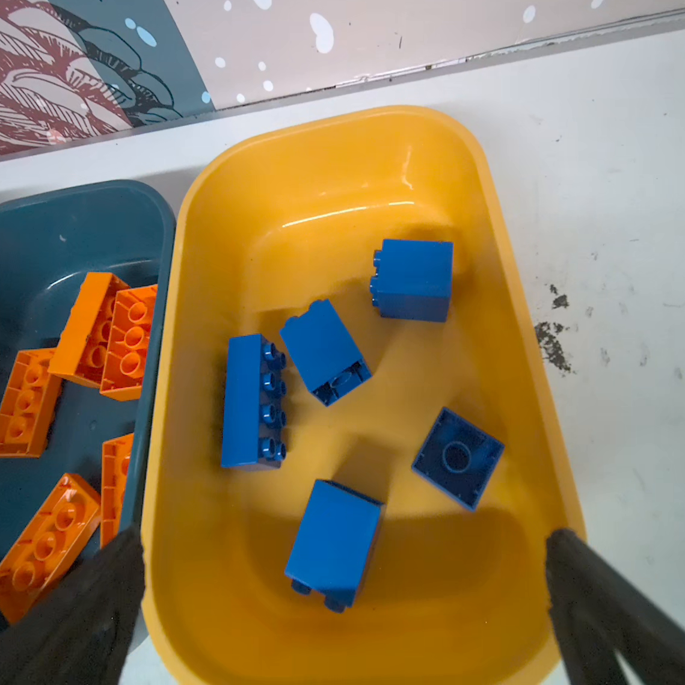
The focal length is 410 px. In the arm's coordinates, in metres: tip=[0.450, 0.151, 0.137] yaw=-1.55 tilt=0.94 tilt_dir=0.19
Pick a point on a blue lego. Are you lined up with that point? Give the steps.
Blue lego: at (341, 518)
Where the gripper would land if it went straight down: (394, 537)
Offset right in the picture ≈ -0.020 m
Offset up in the picture ≈ 0.008 m
Picture right, in the arm's axes = (cos(yaw), sin(yaw)) = (cos(-1.55), sin(-1.55)) = (0.021, -1.000)
Picture up, in the arm's axes = (-sin(yaw), cos(yaw)) = (1.000, 0.021)
Move = offset right × picture right + offset up × picture up = -0.020 × (0.021, -1.000) + 0.008 × (1.000, 0.021) = (0.008, 0.020) m
Goal = tip + move = (0.450, 0.151) + (0.008, 0.020) = (0.458, 0.171) m
Distance to move = √(0.008² + 0.020²) = 0.022 m
Lined up (within 0.02 m)? 0.022 ≥ 0.02, so no
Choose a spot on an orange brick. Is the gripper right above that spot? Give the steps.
Orange brick: at (40, 558)
Where the gripper would land if it went straight down: (394, 537)
Offset right in the picture ≈ -0.188 m
Offset up in the picture ≈ -0.008 m
Picture right, in the arm's axes = (cos(yaw), sin(yaw)) = (cos(-1.55), sin(-1.55)) = (0.021, -1.000)
Picture up, in the arm's axes = (-sin(yaw), cos(yaw)) = (1.000, 0.021)
Move = offset right × picture right + offset up × picture up = -0.188 × (0.021, -1.000) + (-0.008) × (1.000, 0.021) = (-0.012, 0.188) m
Goal = tip + move = (0.450, 0.151) + (-0.012, 0.188) = (0.438, 0.339) m
Distance to move = √((-0.012)² + 0.188²) = 0.188 m
Lined up (within 0.02 m)? 0.188 ≥ 0.02, so no
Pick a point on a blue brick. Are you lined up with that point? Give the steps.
Blue brick: at (457, 460)
Where the gripper would land if it went straight down: (394, 537)
Offset right in the picture ≈ 0.033 m
Offset up in the picture ≈ 0.030 m
Picture right, in the arm's axes = (cos(yaw), sin(yaw)) = (cos(-1.55), sin(-1.55)) = (0.021, -1.000)
Picture up, in the arm's axes = (-sin(yaw), cos(yaw)) = (1.000, 0.021)
Move = offset right × picture right + offset up × picture up = 0.033 × (0.021, -1.000) + 0.030 × (1.000, 0.021) = (0.031, -0.032) m
Goal = tip + move = (0.450, 0.151) + (0.031, -0.032) = (0.481, 0.119) m
Distance to move = √(0.031² + (-0.032)²) = 0.045 m
Lined up (within 0.02 m)? 0.045 ≥ 0.02, so no
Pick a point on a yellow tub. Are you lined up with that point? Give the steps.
Yellow tub: at (293, 207)
Where the gripper would land if it went straight down: (394, 537)
Offset right in the picture ≈ -0.053 m
Offset up in the picture ≈ 0.183 m
Picture right, in the arm's axes = (cos(yaw), sin(yaw)) = (cos(-1.55), sin(-1.55)) = (0.021, -1.000)
Picture up, in the arm's axes = (-sin(yaw), cos(yaw)) = (1.000, 0.021)
Move = offset right × picture right + offset up × picture up = -0.053 × (0.021, -1.000) + 0.183 × (1.000, 0.021) = (0.182, 0.057) m
Goal = tip + move = (0.450, 0.151) + (0.182, 0.057) = (0.632, 0.208) m
Distance to move = √(0.182² + 0.057²) = 0.191 m
Lined up (within 0.02 m)? 0.191 ≥ 0.02, so no
